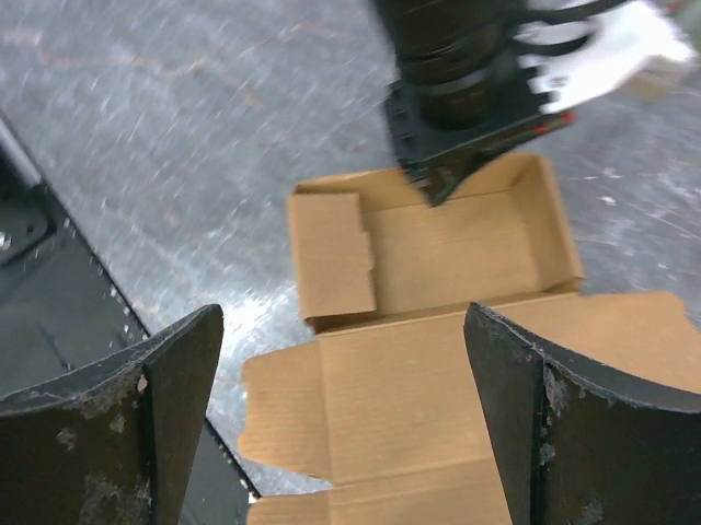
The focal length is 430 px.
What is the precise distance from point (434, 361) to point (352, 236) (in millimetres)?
99

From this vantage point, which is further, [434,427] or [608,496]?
[434,427]

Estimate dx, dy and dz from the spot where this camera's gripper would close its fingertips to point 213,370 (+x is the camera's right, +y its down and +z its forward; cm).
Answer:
(-4.2, 1.7, -1.0)

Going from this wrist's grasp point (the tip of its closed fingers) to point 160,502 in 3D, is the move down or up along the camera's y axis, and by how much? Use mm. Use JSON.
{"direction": "down", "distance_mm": 38}

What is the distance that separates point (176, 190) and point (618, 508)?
0.36m

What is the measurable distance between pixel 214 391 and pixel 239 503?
0.08m

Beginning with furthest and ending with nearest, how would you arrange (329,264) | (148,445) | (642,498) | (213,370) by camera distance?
(329,264)
(213,370)
(148,445)
(642,498)

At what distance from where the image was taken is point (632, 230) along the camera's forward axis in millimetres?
338

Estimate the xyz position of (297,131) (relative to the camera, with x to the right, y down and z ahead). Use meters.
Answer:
(-0.044, -0.113, 0.367)

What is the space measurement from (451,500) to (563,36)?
0.804ft

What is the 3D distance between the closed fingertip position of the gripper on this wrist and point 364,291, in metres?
0.12

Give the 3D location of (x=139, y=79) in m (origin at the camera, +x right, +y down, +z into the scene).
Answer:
(-0.189, -0.167, 0.384)

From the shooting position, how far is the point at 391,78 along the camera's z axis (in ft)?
1.24

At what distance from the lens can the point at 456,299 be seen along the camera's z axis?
327mm

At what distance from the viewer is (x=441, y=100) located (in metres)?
0.22

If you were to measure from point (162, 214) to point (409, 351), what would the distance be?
237 millimetres

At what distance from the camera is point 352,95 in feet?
1.23

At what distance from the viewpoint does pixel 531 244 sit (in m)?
0.33

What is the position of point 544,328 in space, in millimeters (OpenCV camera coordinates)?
(111, 37, 241)

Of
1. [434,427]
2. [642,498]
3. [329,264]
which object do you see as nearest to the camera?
[642,498]

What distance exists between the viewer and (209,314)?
0.14m

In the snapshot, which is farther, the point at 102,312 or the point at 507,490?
the point at 102,312

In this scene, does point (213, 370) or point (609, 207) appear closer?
point (213, 370)

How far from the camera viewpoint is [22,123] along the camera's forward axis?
1.237 feet

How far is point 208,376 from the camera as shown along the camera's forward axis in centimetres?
13.4

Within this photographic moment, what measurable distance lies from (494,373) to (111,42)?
1.472 feet

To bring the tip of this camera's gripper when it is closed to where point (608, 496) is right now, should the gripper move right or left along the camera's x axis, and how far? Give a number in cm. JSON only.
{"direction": "right", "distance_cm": 4.5}
